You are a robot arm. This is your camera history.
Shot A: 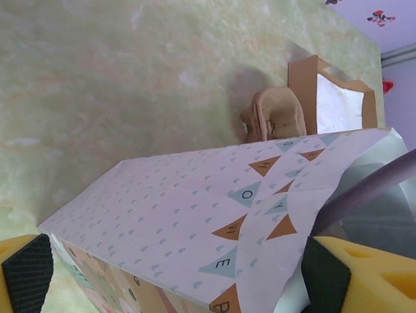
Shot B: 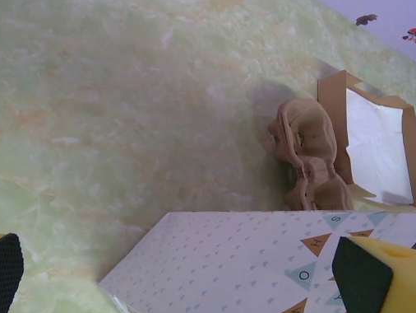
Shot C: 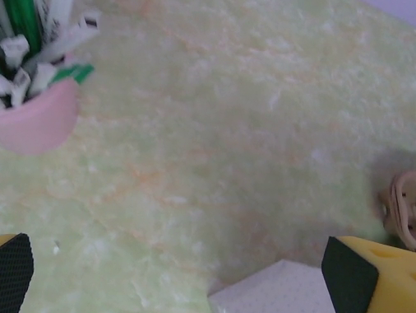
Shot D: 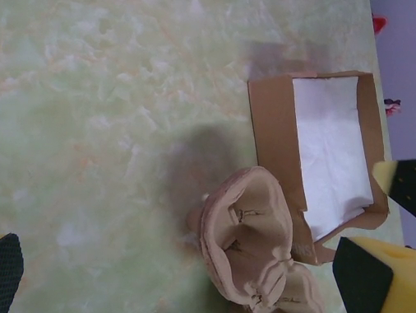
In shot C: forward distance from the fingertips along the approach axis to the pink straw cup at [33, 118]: 0.156 meters
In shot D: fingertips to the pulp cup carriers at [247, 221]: 0.255 meters
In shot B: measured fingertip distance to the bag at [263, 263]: 0.128 meters
